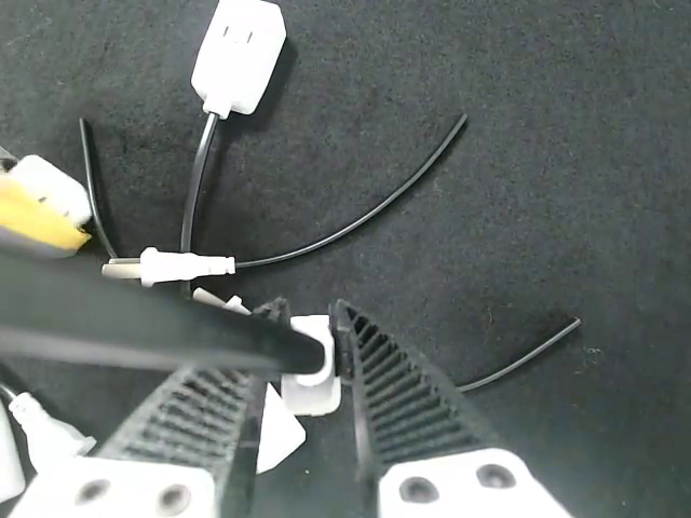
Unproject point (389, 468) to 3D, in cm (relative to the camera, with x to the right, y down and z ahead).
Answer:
(0.8, 3.5, 7.9)

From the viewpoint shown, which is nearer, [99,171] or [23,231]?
[23,231]

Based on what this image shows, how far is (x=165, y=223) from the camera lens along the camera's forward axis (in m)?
0.228

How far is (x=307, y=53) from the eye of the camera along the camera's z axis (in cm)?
24.1

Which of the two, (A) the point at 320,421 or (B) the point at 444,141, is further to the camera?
(B) the point at 444,141

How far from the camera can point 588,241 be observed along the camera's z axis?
21.4 centimetres

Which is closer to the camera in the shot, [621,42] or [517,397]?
[517,397]

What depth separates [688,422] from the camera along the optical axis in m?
0.196

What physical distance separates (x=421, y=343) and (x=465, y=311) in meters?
0.024

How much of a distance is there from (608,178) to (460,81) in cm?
8.0

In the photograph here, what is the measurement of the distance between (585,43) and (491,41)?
0.143 feet

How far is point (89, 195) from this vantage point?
23.2 centimetres

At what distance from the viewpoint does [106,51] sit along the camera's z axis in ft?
0.814

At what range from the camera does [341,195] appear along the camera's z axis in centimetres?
22.5

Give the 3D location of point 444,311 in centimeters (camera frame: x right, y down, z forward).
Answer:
(4.5, 2.5, 21.1)

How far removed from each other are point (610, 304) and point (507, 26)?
0.454 ft

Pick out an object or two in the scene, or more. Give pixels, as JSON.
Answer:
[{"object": "small white connector", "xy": [315, 378]}]

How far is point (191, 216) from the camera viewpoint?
224mm
